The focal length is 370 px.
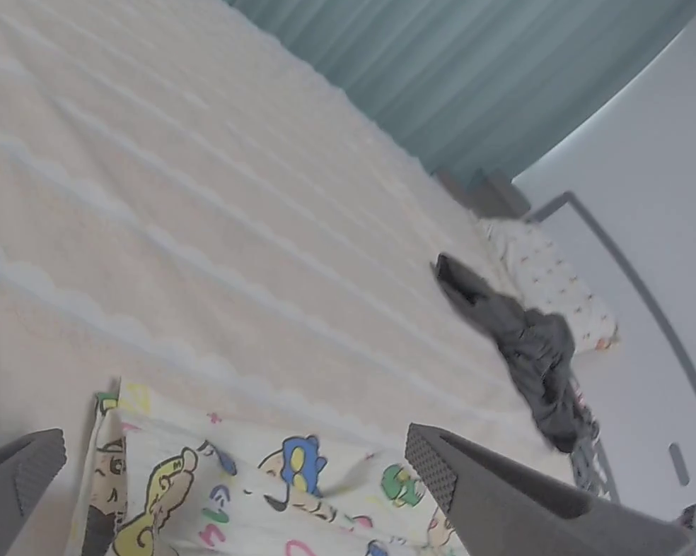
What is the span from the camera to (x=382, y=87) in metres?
1.465

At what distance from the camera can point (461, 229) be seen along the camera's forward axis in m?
1.195

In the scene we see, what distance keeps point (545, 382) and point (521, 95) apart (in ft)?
4.895

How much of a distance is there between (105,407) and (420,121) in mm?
1750

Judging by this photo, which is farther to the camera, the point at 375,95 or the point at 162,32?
the point at 375,95

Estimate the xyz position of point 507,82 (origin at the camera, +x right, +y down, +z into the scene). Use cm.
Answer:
(77.9, -86.4, 157.5)

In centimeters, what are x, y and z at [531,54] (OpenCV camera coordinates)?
(88.8, -96.2, 148.8)

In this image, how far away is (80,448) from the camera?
0.385 ft

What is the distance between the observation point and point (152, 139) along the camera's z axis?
269 millimetres

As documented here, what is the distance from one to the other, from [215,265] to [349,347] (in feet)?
0.458

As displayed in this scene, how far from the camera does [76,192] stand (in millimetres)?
180

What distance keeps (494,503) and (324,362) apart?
0.734 feet

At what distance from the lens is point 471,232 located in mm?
1364

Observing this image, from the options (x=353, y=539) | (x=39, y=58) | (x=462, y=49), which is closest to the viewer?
(x=353, y=539)

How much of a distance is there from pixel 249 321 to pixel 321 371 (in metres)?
0.070

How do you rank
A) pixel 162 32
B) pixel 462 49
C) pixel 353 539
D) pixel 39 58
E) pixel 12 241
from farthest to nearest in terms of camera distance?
pixel 462 49
pixel 162 32
pixel 39 58
pixel 353 539
pixel 12 241

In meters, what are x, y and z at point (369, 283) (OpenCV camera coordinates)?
(0.025, 0.007, 0.432)

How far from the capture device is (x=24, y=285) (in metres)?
0.129

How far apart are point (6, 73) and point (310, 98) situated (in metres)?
0.676

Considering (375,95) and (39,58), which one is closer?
(39,58)

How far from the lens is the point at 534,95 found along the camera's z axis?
1.687 metres

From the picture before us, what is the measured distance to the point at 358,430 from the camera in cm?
27.3

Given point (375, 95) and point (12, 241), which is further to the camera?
point (375, 95)
